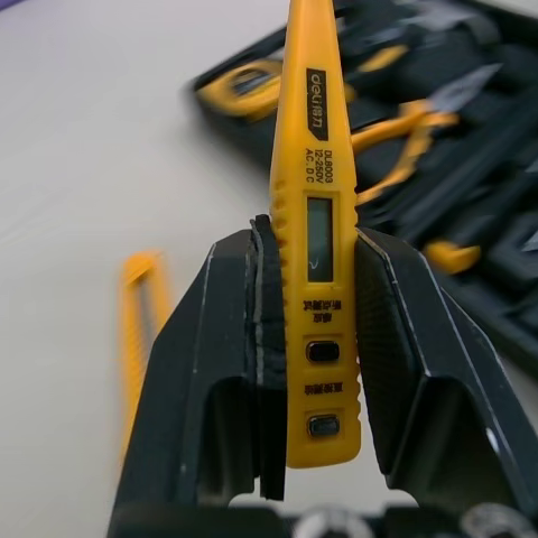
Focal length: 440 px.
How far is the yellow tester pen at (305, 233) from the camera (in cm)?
8.7
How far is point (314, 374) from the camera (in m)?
0.081
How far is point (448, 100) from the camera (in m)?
0.291
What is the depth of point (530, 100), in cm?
29.0
